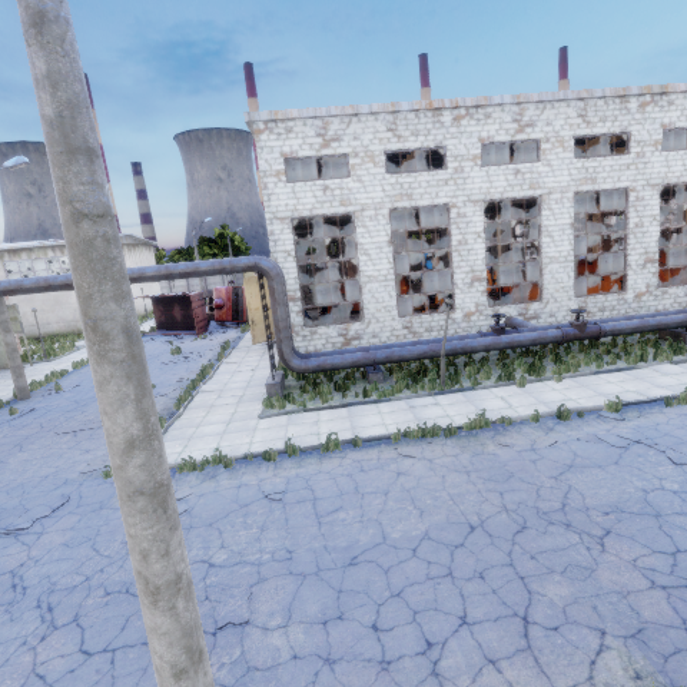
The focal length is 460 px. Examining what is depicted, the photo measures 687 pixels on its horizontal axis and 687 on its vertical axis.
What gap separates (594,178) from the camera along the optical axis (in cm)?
2123

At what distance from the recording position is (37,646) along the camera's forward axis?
7.14 meters

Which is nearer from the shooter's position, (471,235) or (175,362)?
(471,235)

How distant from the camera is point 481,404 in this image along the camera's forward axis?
47.9ft

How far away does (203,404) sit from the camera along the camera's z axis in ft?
59.0

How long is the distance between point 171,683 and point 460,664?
3.71 metres

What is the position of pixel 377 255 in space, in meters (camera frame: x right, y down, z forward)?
(1.61, -4.14, 21.37)

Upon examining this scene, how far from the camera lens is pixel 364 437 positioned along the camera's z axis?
42.0 feet

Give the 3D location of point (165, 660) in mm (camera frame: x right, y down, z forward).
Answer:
(-1466, 2624, 3913)

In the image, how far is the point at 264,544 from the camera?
8.83m

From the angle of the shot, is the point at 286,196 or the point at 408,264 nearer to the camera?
the point at 286,196

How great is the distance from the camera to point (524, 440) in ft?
38.3

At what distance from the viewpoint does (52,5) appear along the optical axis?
306cm

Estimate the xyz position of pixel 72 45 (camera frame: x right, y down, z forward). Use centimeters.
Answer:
(-181, -200, 317)

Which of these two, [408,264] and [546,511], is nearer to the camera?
[546,511]

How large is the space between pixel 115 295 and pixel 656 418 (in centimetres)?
1357

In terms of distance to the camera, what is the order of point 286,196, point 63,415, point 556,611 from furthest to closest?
point 286,196 → point 63,415 → point 556,611

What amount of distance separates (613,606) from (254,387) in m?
15.3

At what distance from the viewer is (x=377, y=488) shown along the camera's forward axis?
10302 millimetres

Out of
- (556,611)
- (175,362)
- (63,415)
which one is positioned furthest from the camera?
(175,362)

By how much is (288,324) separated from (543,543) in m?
11.9

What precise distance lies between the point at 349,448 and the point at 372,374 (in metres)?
5.70

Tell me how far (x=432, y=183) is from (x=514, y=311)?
7375 mm
